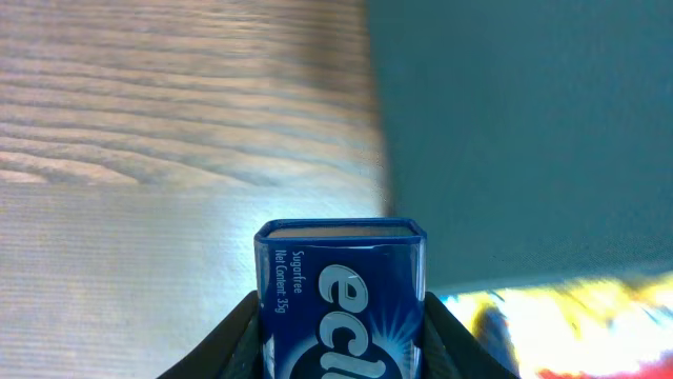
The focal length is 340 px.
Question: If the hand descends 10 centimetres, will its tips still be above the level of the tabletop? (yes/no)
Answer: yes

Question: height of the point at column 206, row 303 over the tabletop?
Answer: 0 centimetres

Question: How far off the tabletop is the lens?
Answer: 23 centimetres

